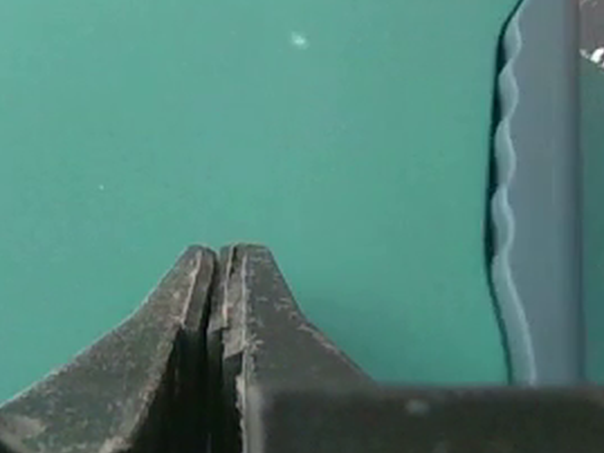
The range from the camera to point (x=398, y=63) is 21 cm.
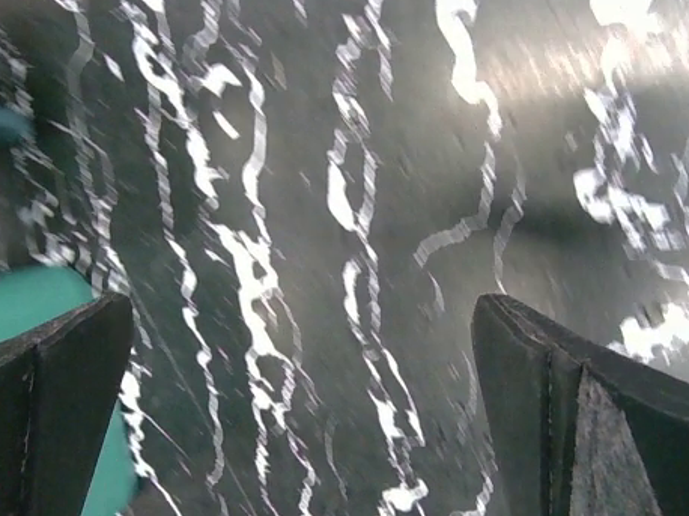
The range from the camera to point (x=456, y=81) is 22 cm.
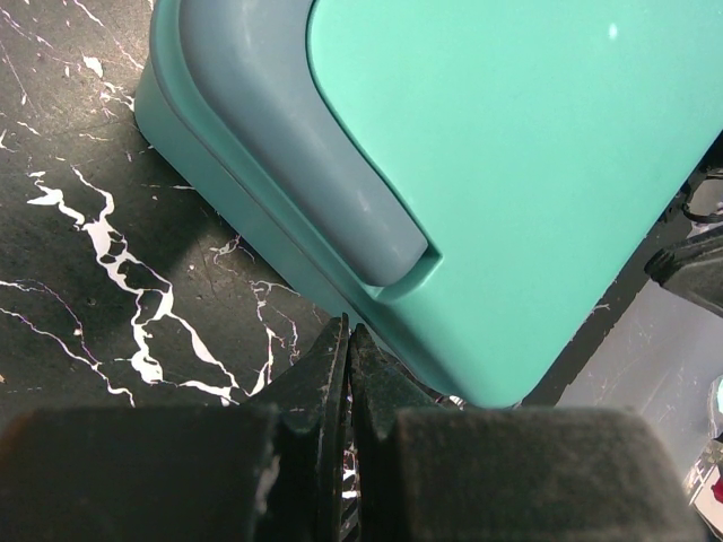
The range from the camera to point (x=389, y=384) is 9 cm.
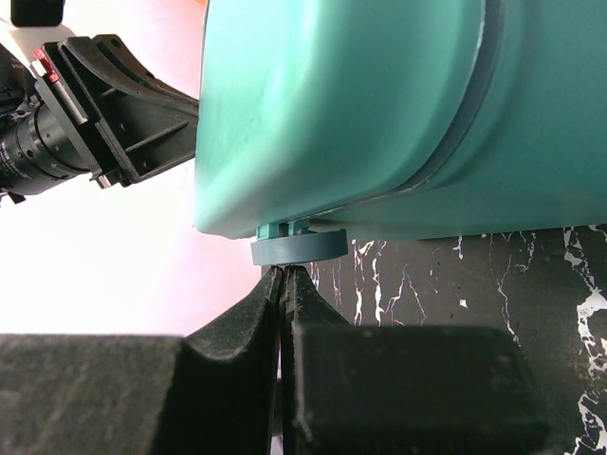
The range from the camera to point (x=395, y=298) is 29 cm.
